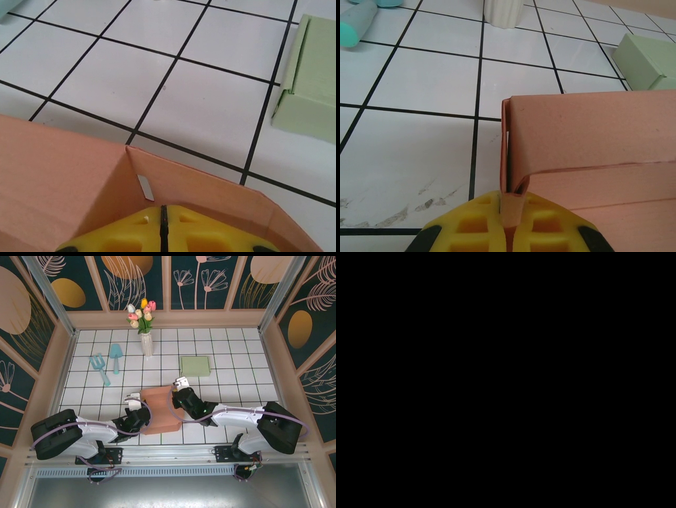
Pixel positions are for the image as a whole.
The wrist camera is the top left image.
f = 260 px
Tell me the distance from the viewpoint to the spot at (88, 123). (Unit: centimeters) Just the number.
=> 23.9
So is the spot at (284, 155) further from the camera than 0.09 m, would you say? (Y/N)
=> Y
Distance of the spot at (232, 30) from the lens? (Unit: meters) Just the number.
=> 0.299
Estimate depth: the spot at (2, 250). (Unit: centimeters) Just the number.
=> 18.2
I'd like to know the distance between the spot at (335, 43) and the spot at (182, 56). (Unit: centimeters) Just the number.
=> 14.0
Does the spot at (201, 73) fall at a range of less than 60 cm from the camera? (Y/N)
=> Y
